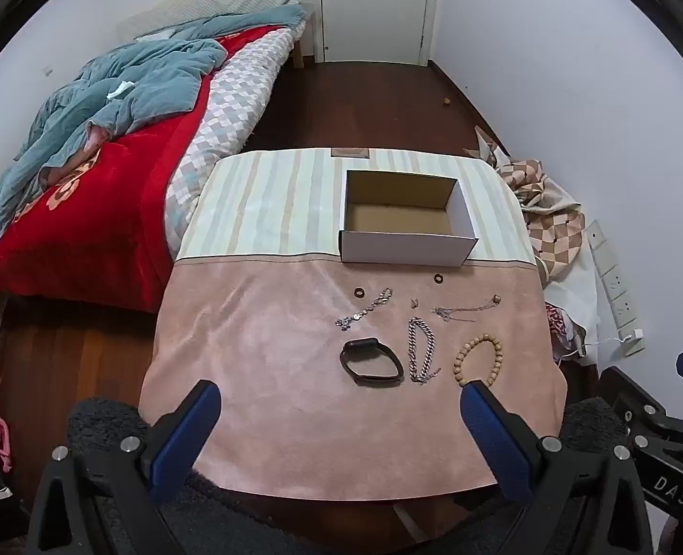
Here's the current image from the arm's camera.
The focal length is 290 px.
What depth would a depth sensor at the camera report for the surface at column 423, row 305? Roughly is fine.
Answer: 0.37 m
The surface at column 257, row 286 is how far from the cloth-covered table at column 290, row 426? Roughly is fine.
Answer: 0.19 m
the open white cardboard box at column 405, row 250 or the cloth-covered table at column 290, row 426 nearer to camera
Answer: the cloth-covered table
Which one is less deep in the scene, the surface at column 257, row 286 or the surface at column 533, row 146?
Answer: the surface at column 257, row 286
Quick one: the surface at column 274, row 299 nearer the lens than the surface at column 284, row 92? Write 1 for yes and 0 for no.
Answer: 1
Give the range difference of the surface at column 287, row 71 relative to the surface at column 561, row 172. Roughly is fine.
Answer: 0.99 m
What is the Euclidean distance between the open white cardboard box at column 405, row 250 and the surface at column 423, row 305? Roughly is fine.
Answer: 0.08 m
